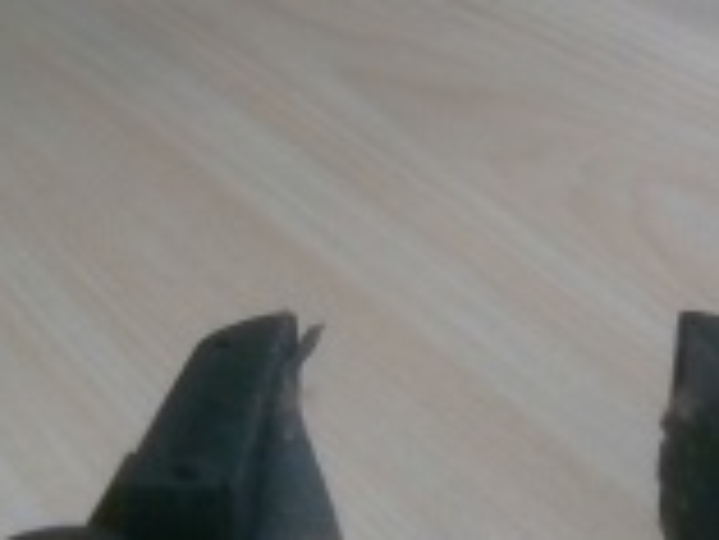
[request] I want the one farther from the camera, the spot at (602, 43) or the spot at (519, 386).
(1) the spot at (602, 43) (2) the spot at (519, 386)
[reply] 1
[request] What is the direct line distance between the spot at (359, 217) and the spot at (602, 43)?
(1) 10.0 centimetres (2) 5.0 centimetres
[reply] 1
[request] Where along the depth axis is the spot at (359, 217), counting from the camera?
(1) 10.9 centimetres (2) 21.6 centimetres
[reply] 2
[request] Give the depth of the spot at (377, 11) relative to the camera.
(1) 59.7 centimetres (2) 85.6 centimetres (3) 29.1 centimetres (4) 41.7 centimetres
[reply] 3
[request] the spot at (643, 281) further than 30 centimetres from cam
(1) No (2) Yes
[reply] 1
